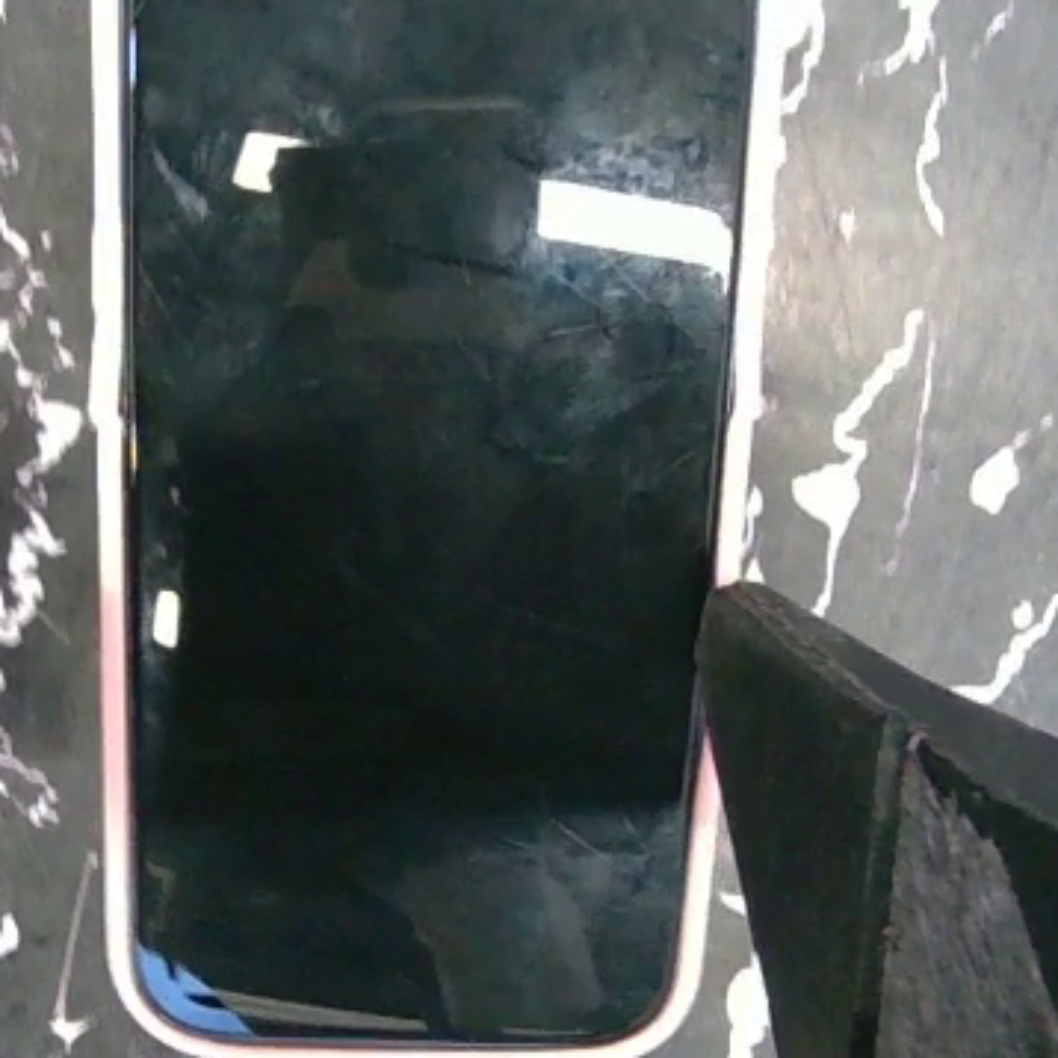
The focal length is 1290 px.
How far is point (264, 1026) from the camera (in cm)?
17.1
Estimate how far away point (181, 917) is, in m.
0.168
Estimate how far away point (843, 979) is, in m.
0.102
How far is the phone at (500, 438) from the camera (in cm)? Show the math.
True size ≈ 7.8 cm
Endpoints: (96, 422), (742, 449)
Size in the image = √((742 − 96)² + (449 − 422)²) = 647 px
Distance = focal length × true size ÷ size in the image = 1290 × 7.8 ÷ 647 = 15.6 cm
